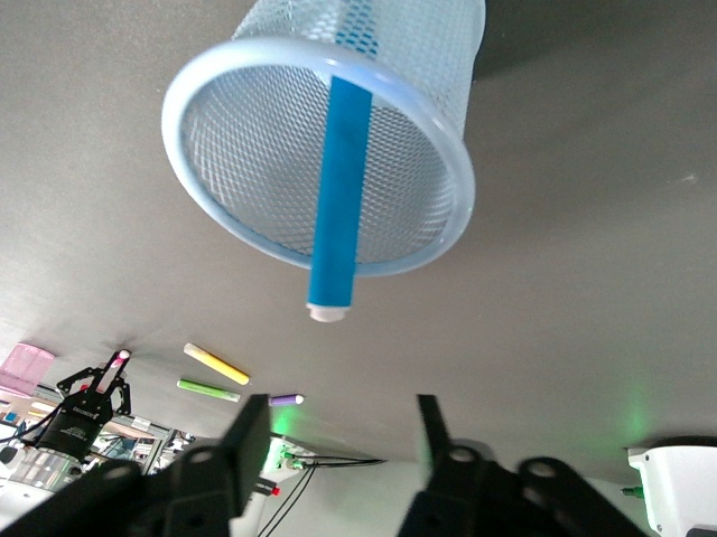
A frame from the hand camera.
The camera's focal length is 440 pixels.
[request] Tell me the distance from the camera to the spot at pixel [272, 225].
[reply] 158 mm
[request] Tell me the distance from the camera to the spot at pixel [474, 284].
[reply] 334 mm
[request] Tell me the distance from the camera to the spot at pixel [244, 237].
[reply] 151 mm
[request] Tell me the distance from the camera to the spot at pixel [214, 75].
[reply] 102 mm
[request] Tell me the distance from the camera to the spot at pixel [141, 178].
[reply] 315 mm
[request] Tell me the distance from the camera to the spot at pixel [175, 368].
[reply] 815 mm
